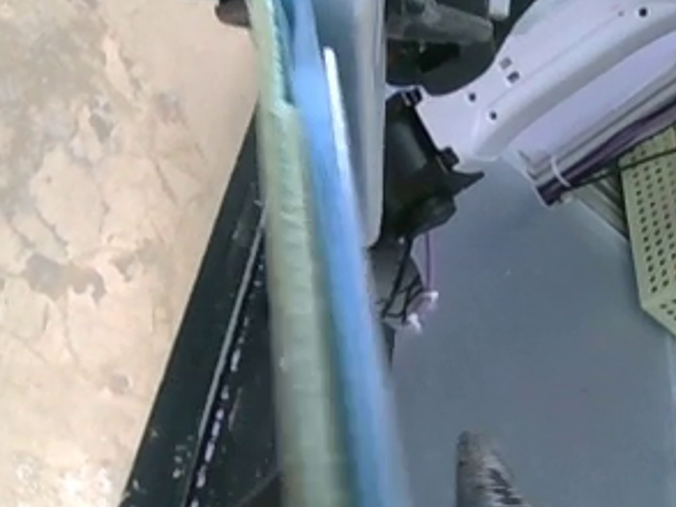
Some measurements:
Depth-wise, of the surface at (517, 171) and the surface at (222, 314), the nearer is the surface at (222, 314).
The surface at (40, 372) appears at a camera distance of 507 millimeters.
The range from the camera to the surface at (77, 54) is 641 millimeters.
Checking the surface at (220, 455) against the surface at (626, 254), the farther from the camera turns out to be the surface at (626, 254).
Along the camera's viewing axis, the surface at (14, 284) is 524 millimeters out.
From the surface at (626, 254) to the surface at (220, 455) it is 648 millimeters.
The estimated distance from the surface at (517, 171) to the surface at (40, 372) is 593 millimeters.
